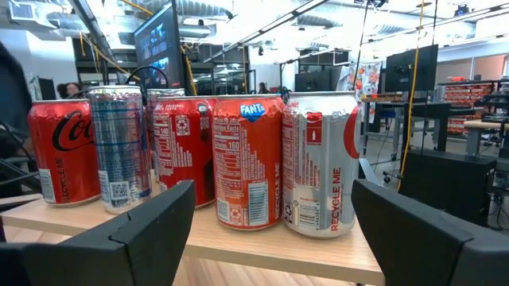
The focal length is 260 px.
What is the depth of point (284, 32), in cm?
532.6
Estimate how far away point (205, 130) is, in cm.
27.4
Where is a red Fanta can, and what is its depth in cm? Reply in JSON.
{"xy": [250, 159], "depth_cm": 22.0}
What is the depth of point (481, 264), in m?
0.053
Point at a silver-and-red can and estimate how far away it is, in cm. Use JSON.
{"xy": [323, 166], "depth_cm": 20.3}
